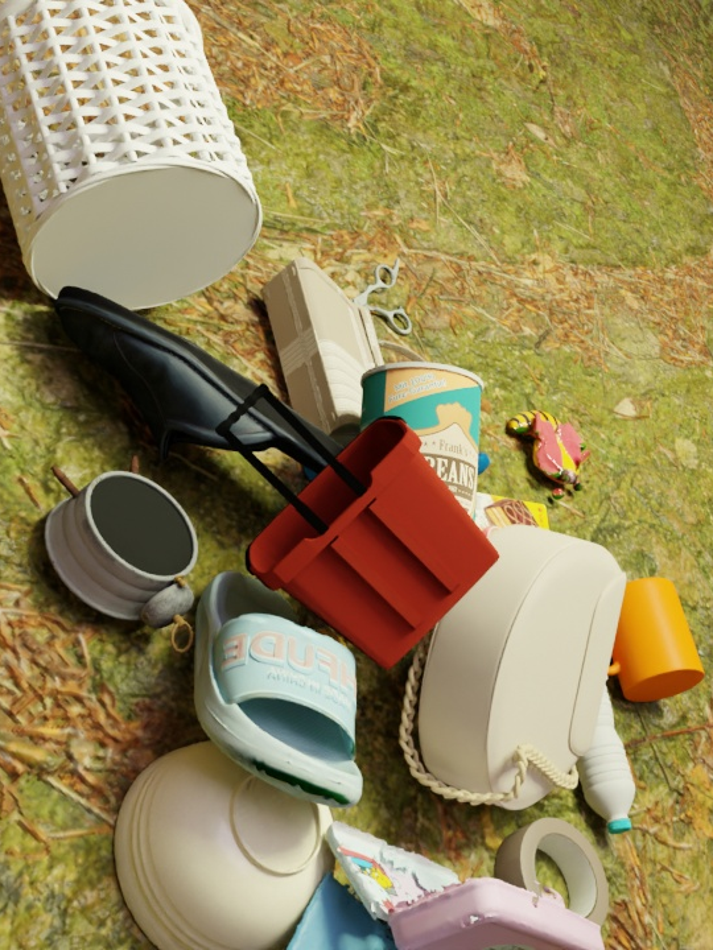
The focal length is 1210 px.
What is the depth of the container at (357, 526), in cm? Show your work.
Opposite edges: (235, 409), (447, 612)
Real span: about 20.0 cm
Apparent span = sqrt((447 - 235)^2 + (612 - 409)^2) = 294 px
Depth = focal length * real span / apparent span = 1210 * 20.0 / 294 = 82.3 cm
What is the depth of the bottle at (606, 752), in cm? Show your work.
Opposite edges: (599, 708), (632, 827)
Real span: about 10.7 cm
Apparent span = sqrt((632 - 599)^2 + (827 - 708)^2) = 123 px
Depth = focal length * real span / apparent span = 1210 * 10.7 / 123 = 105.3 cm
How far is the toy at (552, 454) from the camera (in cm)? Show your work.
Opposite edges: (521, 412), (576, 489)
Real span: about 9.9 cm
Apparent span = sqrt((576 - 521)^2 + (489 - 412)^2) = 95 px
Depth = focal length * real span / apparent span = 1210 * 9.9 / 95 = 126.1 cm
